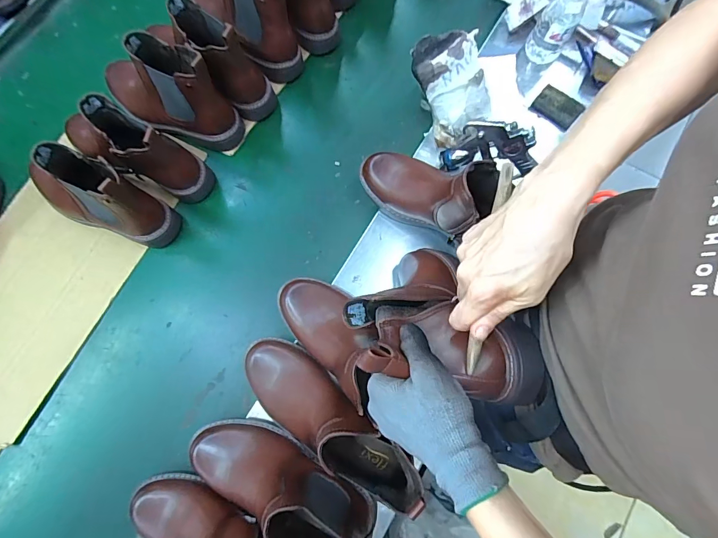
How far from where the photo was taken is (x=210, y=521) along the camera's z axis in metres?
0.427

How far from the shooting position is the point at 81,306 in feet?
1.974

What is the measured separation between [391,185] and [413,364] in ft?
1.026

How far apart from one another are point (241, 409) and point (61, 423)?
26.5 centimetres

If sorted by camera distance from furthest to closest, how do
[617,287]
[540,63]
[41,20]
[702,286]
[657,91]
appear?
[41,20] → [540,63] → [657,91] → [617,287] → [702,286]

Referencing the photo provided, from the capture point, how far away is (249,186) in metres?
0.639

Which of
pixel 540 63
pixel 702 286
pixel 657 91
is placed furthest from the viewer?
pixel 540 63

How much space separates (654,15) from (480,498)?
33.11 inches

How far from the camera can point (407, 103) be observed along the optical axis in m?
0.677

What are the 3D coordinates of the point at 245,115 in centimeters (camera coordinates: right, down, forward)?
(-19.3, -26.3, 65.9)

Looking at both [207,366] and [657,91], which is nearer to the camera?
[657,91]

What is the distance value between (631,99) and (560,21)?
1.277 ft

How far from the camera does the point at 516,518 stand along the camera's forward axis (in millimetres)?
242

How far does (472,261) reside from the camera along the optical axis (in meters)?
0.305

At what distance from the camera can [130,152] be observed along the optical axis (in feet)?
1.606

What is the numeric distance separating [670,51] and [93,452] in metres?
0.790

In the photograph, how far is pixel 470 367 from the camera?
1.028 ft

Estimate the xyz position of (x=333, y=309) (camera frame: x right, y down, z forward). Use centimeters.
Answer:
(-3.1, 5.0, 47.7)

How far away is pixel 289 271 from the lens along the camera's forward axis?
605 mm

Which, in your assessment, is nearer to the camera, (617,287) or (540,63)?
(617,287)

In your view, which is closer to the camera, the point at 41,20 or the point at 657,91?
the point at 657,91

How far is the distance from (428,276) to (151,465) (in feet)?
1.527

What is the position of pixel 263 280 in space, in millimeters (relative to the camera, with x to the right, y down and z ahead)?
(-150, 18, 603)
